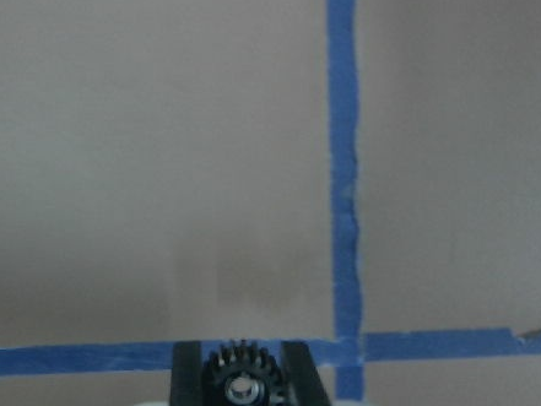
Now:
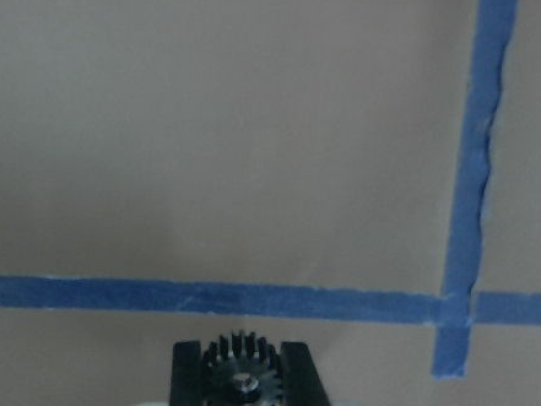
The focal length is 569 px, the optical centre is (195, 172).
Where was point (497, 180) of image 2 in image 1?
[365, 236]
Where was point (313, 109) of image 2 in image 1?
[208, 188]
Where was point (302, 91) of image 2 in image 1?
[197, 173]
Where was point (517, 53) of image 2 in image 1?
[365, 132]
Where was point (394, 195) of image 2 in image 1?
[282, 255]
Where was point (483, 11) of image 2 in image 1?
[334, 101]
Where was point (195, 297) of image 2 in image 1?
[123, 357]
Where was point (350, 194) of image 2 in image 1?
[246, 256]
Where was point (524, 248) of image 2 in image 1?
[397, 292]
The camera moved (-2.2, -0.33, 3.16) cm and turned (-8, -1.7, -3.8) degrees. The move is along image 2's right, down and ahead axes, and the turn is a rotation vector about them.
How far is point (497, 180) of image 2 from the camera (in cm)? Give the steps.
Same point in image 1: (365, 236)
Lens distortion: small
With the camera's turn undone = (365, 236) rotated by (8, 1.7, 3.8) degrees = (380, 168)
Shift in x = 380 - 497 = -117 px
Pixels from centre = 380 - 195 = 185 px
Depth = (focal length × move right - pixels from centre × move ahead) / shift = (569 × (-2.2) - 185 × 3.16) / (-117) = (-1251.8 - 584.6) / (-117) = -1836.4 / (-117) = 15.7 cm
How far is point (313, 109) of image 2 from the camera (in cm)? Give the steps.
Same point in image 1: (208, 188)
Lens distortion: small
With the camera's turn undone = (208, 188) rotated by (8, 1.7, 3.8) degrees = (227, 110)
Shift in x = 227 - 313 = -86 px
Pixels from centre = 227 - 195 = 32 px
Depth = (focal length × move right - pixels from centre × move ahead) / shift = (569 × (-2.2) - 32 × 3.16) / (-86) = (-1251.8 - 101.12) / (-86) = -1352.92 / (-86) = 15.7 cm
